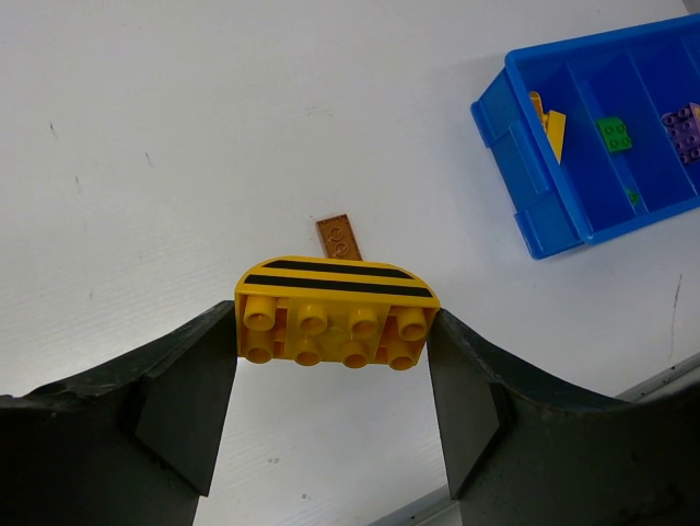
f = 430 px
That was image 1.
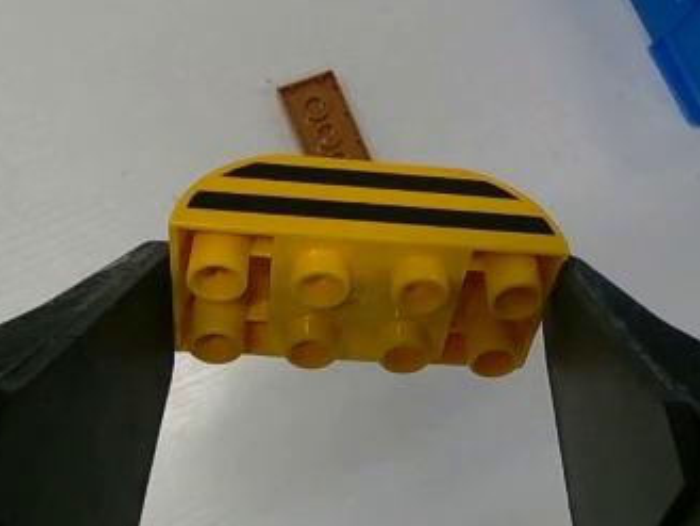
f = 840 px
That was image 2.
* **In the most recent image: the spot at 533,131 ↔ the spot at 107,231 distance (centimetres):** 23
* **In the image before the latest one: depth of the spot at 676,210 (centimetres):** 41
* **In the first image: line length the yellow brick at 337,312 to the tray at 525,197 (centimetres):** 37
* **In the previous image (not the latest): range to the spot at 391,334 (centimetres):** 14
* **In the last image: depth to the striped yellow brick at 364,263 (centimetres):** 13
